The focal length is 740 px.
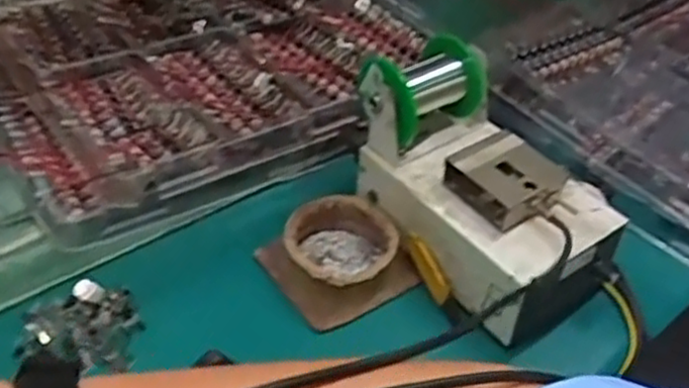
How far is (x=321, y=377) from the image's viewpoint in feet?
0.958

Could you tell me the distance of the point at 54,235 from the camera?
22.29 inches

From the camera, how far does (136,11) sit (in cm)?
75.9

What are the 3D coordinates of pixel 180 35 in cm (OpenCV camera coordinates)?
(-16.6, -16.1, 75.4)

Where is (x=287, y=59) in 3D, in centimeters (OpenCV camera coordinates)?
(-5.6, -13.3, 72.5)

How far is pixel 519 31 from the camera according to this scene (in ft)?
2.324

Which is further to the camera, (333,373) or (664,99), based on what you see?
(664,99)

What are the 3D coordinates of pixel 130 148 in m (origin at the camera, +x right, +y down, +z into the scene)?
(-0.170, -0.037, 0.596)

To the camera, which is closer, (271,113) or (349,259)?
(349,259)

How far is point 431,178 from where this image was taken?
0.547 metres

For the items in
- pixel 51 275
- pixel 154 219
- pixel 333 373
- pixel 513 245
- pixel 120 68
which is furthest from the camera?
pixel 120 68

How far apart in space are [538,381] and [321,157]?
0.345m

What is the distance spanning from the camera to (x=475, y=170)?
516mm

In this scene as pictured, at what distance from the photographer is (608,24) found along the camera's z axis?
0.775 metres

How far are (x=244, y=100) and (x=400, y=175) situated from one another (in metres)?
0.196

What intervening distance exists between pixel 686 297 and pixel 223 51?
0.462 metres

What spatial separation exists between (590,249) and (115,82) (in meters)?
0.438

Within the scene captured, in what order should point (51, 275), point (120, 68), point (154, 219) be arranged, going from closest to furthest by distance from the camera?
point (51, 275)
point (154, 219)
point (120, 68)

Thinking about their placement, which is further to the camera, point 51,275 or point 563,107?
point 563,107

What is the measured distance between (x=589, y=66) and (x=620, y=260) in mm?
197

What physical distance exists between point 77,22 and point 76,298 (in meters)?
0.341

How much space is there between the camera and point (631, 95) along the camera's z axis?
69.2cm

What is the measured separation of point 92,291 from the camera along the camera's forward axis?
0.525 metres
